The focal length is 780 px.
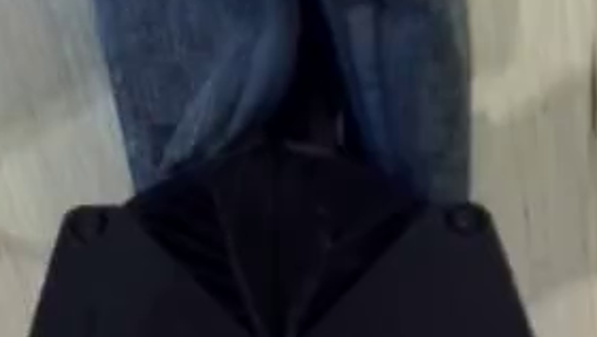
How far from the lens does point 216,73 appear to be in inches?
7.18

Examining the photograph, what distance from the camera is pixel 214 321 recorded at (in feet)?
0.443

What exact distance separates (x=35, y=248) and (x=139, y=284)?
0.434ft

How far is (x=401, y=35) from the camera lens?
167 mm

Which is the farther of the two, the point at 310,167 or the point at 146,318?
the point at 310,167

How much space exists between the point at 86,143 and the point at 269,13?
4.03 inches

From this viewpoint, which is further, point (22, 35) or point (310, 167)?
point (22, 35)

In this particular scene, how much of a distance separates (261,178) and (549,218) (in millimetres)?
128

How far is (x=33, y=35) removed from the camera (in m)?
0.233

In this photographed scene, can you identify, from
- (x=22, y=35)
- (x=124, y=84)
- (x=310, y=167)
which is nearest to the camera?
(x=310, y=167)

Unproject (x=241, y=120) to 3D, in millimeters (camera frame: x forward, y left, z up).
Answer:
(179, 13, 11)

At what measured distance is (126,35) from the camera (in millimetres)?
192

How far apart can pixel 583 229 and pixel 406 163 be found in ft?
0.359

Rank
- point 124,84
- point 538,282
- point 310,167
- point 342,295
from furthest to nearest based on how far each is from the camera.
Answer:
point 538,282
point 124,84
point 310,167
point 342,295

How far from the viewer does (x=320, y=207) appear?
15.9cm

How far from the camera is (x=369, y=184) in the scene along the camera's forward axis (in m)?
0.164

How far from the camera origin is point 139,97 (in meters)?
0.196

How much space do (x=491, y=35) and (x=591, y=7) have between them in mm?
30

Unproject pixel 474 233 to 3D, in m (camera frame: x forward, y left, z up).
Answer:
(0.150, -0.033, -0.012)

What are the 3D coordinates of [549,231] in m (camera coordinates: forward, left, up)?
(0.259, -0.081, -0.020)

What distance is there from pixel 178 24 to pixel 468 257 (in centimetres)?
8.7

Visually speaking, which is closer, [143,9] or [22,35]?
[143,9]

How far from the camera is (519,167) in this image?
0.250m
